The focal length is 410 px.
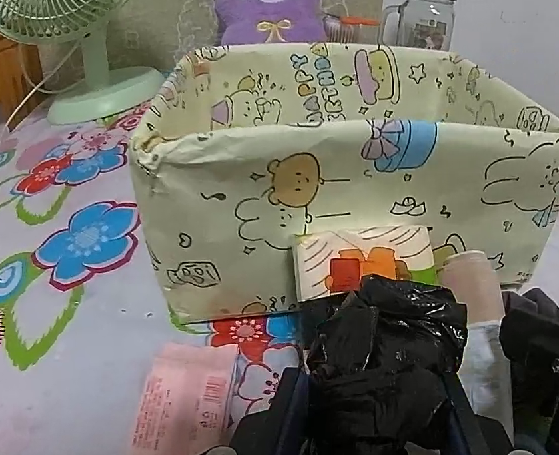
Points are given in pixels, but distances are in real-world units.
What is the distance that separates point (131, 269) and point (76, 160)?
19.6cm

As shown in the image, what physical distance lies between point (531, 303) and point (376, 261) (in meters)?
0.071

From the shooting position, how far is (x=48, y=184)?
334mm

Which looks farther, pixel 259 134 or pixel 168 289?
pixel 168 289

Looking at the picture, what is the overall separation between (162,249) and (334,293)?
0.072 m

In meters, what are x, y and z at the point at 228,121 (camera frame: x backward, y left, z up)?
(-0.286, 0.038, 0.075)

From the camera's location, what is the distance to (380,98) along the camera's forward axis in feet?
0.920

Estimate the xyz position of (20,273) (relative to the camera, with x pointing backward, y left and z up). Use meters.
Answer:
(-0.239, 0.180, -0.024)

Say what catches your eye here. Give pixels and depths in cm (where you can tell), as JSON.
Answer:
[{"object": "pink packet", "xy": [180, 409], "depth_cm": 15.2}, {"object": "glass jar", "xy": [427, 15]}, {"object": "purple plush", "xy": [267, 2], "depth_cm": 47.4}, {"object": "open yellow cartoon-print fabric box", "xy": [350, 182], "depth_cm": 15.4}]

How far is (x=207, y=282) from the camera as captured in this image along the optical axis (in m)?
0.174

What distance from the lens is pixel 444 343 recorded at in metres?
0.110

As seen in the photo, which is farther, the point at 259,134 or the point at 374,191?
the point at 374,191

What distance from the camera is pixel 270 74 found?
26.8 centimetres

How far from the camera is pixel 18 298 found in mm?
220

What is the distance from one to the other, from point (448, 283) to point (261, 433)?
0.114m

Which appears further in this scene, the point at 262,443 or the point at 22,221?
the point at 22,221

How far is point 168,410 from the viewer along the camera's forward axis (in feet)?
0.498

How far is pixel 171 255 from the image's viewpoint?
6.46 inches
